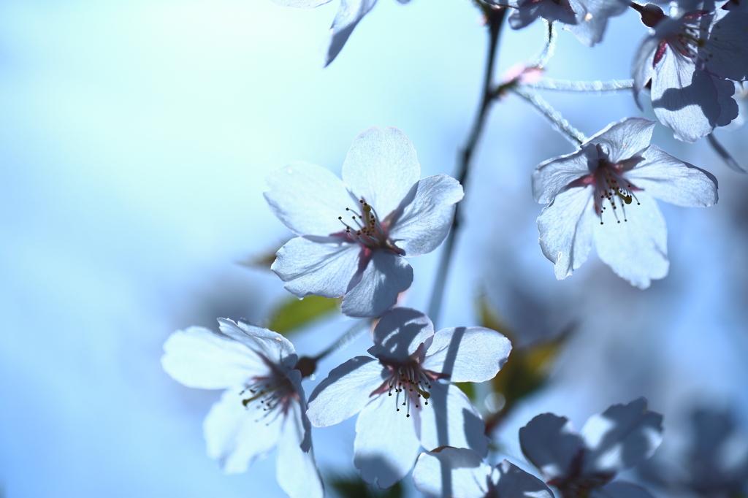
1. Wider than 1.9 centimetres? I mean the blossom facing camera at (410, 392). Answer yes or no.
Yes
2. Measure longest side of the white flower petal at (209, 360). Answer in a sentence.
It's 1.8 centimetres long.
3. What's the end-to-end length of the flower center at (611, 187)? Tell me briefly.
Approximately 1.4 centimetres.
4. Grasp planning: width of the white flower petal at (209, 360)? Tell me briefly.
Roughly 1.0 centimetres.
